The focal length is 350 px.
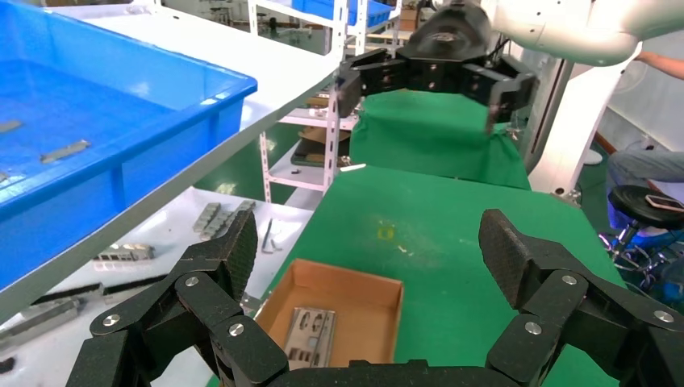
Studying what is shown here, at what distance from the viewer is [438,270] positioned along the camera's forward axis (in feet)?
2.071

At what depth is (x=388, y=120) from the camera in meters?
1.381

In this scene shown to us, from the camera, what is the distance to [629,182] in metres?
1.961

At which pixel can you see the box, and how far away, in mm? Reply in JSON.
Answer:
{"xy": [363, 305], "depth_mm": 559}

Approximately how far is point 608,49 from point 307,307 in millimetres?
565

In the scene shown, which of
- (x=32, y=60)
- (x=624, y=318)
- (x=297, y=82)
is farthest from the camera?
(x=297, y=82)

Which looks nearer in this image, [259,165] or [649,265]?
[649,265]

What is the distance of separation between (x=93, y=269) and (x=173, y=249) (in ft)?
0.521

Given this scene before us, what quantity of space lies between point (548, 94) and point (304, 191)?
1.433 metres

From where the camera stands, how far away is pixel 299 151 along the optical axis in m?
1.998

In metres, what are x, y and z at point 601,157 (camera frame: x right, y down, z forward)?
(2.224, -0.347, 2.995)

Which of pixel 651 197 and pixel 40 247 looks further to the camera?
pixel 651 197

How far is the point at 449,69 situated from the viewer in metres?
0.284

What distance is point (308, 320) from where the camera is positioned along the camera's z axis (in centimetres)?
50.9

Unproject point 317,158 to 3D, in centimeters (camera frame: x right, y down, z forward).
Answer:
(-14.1, -21.7, 193.7)

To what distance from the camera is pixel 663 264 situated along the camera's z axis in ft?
5.815

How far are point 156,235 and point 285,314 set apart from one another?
1.593 feet

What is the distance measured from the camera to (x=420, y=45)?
302 millimetres
